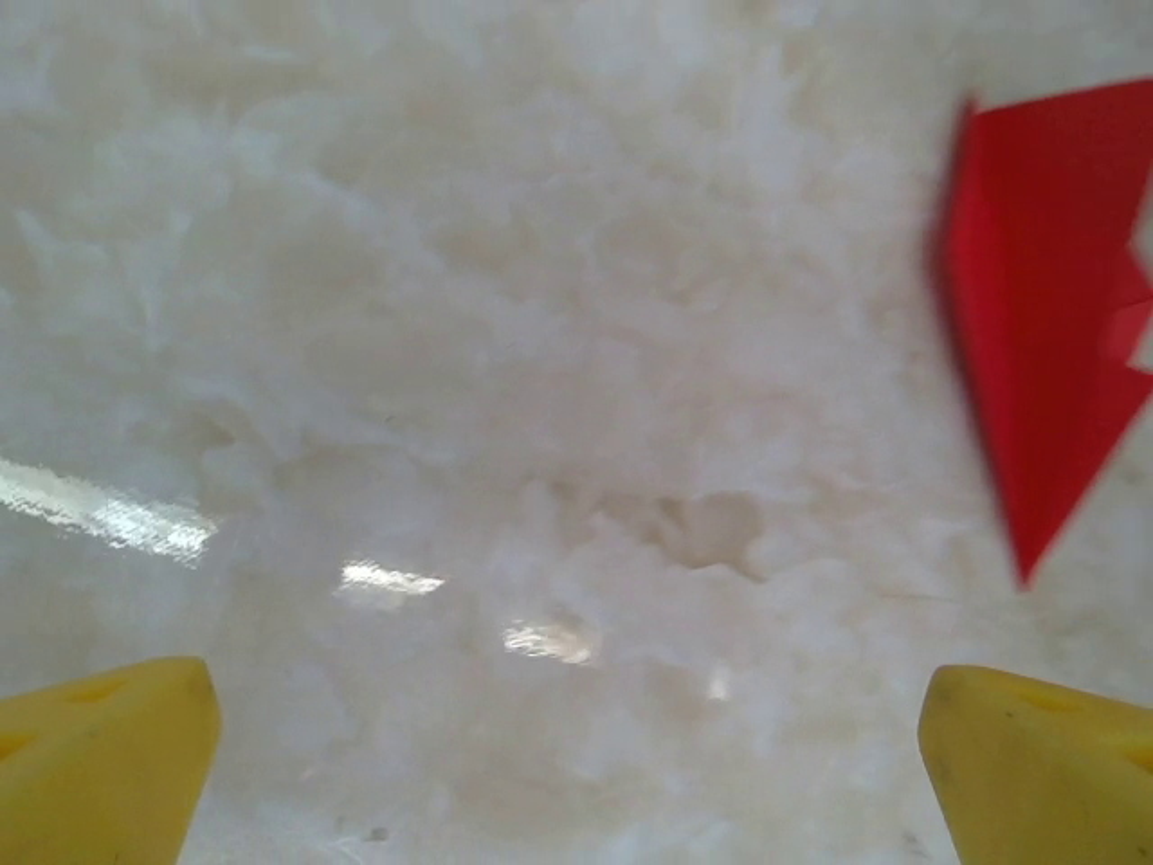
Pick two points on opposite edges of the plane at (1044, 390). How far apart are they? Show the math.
True size ≈ 17.4 cm
Endpoints: (1044, 98), (1044, 554)
Apparent size = 554 - 98 = 456 px
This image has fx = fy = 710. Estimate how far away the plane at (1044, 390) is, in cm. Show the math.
Depth = focal length * true size / apparent size = 710 * 17.4 / 456 = 27.1 cm
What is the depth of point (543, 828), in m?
0.194
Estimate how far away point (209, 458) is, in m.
0.176
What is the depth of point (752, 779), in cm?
21.8
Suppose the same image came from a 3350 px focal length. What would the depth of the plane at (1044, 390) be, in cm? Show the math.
Depth = focal length * true size / apparent size = 3350 * 17.4 / 456 = 127.8 cm
